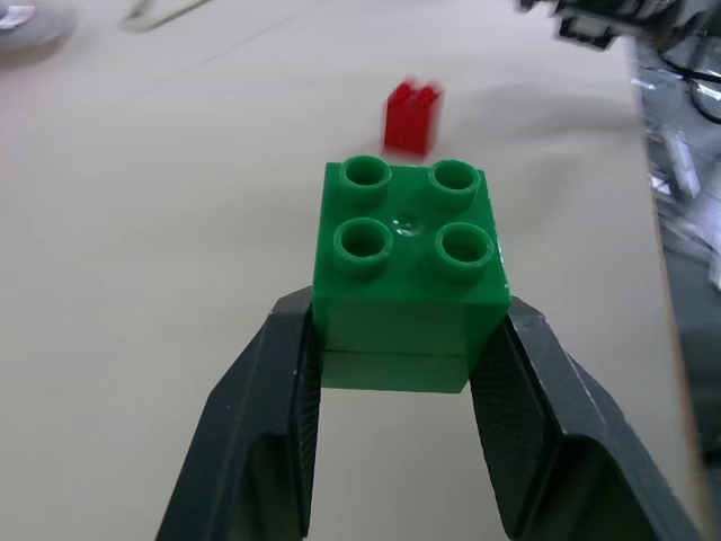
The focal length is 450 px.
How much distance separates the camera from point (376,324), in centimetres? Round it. About 8 cm.
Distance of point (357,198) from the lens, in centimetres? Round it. About 8 cm.
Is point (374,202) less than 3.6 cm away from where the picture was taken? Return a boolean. False
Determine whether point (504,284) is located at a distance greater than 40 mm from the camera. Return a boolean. True
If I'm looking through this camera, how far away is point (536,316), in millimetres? About 77 mm.
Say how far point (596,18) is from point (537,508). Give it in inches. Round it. About 14 in.
